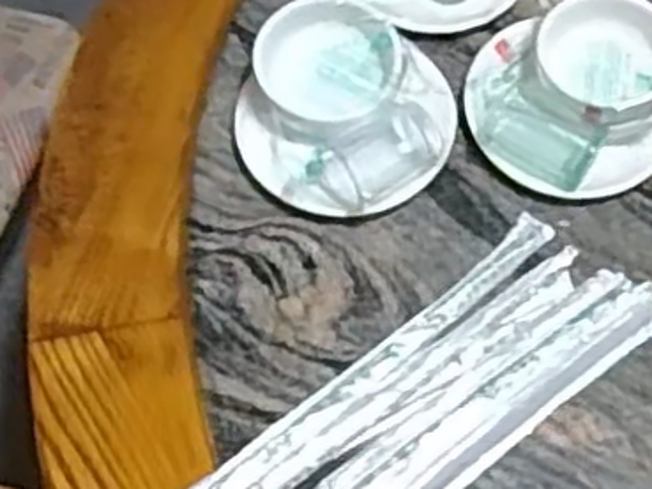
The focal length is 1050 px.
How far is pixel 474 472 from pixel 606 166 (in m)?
0.23

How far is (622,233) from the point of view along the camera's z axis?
2.325 feet

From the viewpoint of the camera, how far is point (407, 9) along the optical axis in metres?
0.78

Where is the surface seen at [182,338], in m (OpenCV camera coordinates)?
(-0.089, 0.058, 0.696)

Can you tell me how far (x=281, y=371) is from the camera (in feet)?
2.24

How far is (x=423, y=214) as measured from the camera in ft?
2.38

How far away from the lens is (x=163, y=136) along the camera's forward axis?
2.502 ft

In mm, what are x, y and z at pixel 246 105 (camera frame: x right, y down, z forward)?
(-54, -98, 744)

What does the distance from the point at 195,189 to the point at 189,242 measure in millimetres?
39

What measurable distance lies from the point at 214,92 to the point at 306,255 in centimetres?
14.5

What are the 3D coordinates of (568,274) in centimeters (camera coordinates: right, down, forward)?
(16.1, 2.0, 68.9)

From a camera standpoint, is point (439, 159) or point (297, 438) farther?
point (439, 159)

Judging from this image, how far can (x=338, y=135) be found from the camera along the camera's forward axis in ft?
2.34

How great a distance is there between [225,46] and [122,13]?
8.4cm

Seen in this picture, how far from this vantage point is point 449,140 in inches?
28.81

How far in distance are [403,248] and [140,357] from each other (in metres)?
0.18

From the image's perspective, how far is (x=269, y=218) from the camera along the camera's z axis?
0.73 meters

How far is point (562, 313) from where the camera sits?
26.48 inches

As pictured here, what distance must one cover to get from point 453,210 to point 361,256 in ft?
0.24
